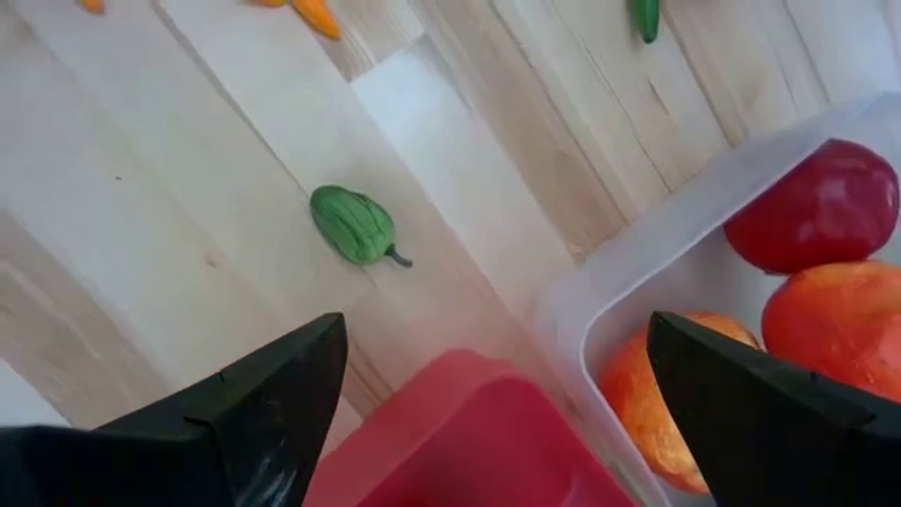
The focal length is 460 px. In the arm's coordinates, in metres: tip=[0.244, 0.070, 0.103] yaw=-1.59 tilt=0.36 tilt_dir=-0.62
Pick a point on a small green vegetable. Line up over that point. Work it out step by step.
Small green vegetable: pixel (356, 224)
Spot straight below the gripper: (429, 279)
Error right in the image ≈ -0.033 m
Error up in the image ≈ 0.025 m
Image right, in the arm's axes = (cos(yaw), sin(yaw)) = (cos(-1.59), sin(-1.59)) = (-0.019, -1.000)
Image up, in the arm's axes = (-sin(yaw), cos(yaw)) = (1.000, -0.019)
Move = error right · image right + error up · image up = -0.033 · (-0.019, -1.000) + 0.025 · (1.000, -0.019) = (0.026, 0.033) m
Goal = tip + move = (0.244, 0.070) + (0.026, 0.033) = (0.270, 0.103) m
Length of the move = √(0.026² + 0.033²) = 0.042 m
Lined up to begin with (within 0.02 m)? 0.042 ≥ 0.02, so no
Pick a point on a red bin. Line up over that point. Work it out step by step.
Red bin: pixel (479, 437)
Spot straight below the gripper: (429, 279)
Error right in the image ≈ 0.026 m
Error up in the image ≈ -0.081 m
Image right, in the arm's axes = (cos(yaw), sin(yaw)) = (cos(-1.59), sin(-1.59)) = (-0.019, -1.000)
Image up, in the arm's axes = (-sin(yaw), cos(yaw)) = (1.000, -0.019)
Move = error right · image right + error up · image up = 0.026 · (-0.019, -1.000) + (-0.081) · (1.000, -0.019) = (-0.081, -0.024) m
Goal = tip + move = (0.244, 0.070) + (-0.081, -0.024) = (0.163, 0.046) m
Length of the move = √((-0.081)² + (-0.024)²) = 0.084 m
Lined up to begin with (within 0.02 m)? 0.084 ≥ 0.02, so no
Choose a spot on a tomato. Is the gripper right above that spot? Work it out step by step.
Tomato: pixel (825, 204)
Spot straight below the gripper: (429, 279)
Error right in the image ≈ 0.161 m
Error up in the image ≈ 0.035 m
Image right, in the arm's axes = (cos(yaw), sin(yaw)) = (cos(-1.59), sin(-1.59)) = (-0.019, -1.000)
Image up, in the arm's axes = (-sin(yaw), cos(yaw)) = (1.000, -0.019)
Move = error right · image right + error up · image up = 0.161 · (-0.019, -1.000) + 0.035 · (1.000, -0.019) = (0.032, -0.162) m
Goal = tip + move = (0.244, 0.070) + (0.032, -0.162) = (0.276, -0.092) m
Length of the move = √(0.032² + (-0.162)²) = 0.165 m
Lined up (within 0.02 m)? 0.165 ≥ 0.02, so no
